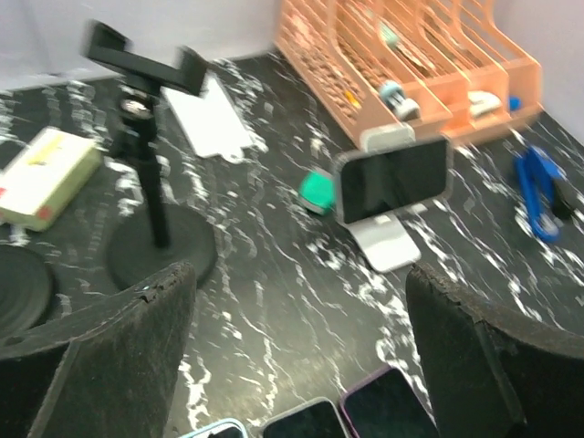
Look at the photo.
Q1. How far back from the lens is the black phone stand near (x=163, y=236) in meters?
A1. around 0.385 metres

Q2. Can I get the width of the blue stapler in meters?
A2. around 0.061 metres

Q3. Is the white stand near (x=384, y=241) nearer to the camera than the blue stapler, or the other way round?
A3. the white stand

